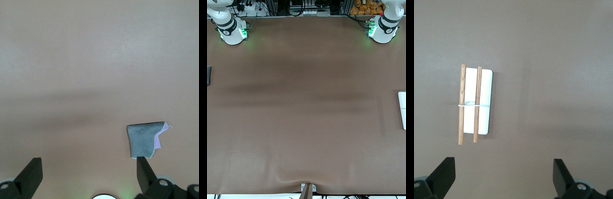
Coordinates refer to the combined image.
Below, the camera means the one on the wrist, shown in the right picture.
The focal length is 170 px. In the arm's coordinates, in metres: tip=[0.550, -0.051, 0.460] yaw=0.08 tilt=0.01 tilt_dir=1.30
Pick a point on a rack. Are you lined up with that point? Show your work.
Rack: pixel (477, 103)
Going straight down, the gripper lands at: (512, 112)
Gap right in the picture ≈ -0.105 m
Gap up in the picture ≈ 0.042 m
Picture right, in the arm's axes = (cos(yaw), sin(yaw)) = (cos(0.08), sin(0.08)) = (0.997, 0.080)
Picture up, in the arm's axes = (-sin(yaw), cos(yaw)) = (-0.080, 0.997)
Move = gap right × picture right + gap up × picture up = -0.105 × (0.997, 0.080) + 0.042 × (-0.080, 0.997) = (-0.108, 0.033) m
Target = tip + move = (0.550, -0.051) + (-0.108, 0.033) = (0.442, -0.018) m
Length of the move = √((-0.108)² + 0.033²) = 0.113 m
Lined up (within 0.02 m)? 0.113 ≥ 0.02, so no
